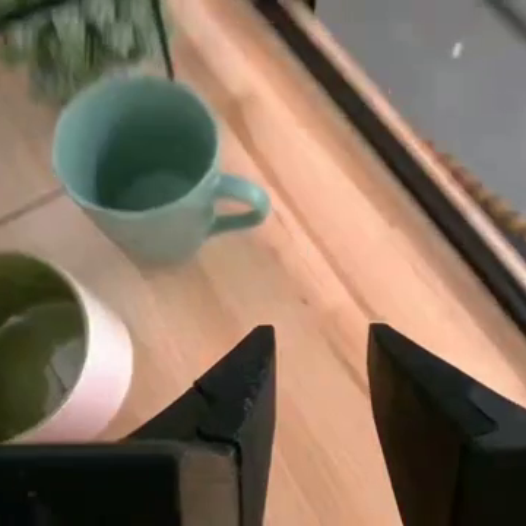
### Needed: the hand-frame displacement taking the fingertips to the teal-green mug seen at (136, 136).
10.0 cm to the left, 2.7 cm up and 20.6 cm forward in the gripper frame.

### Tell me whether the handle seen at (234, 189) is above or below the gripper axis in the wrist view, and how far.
A correction of 0.3 cm up.

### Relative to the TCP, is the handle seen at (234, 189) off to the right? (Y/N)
N.

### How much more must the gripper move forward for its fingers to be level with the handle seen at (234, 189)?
Around 16.2 cm to go.

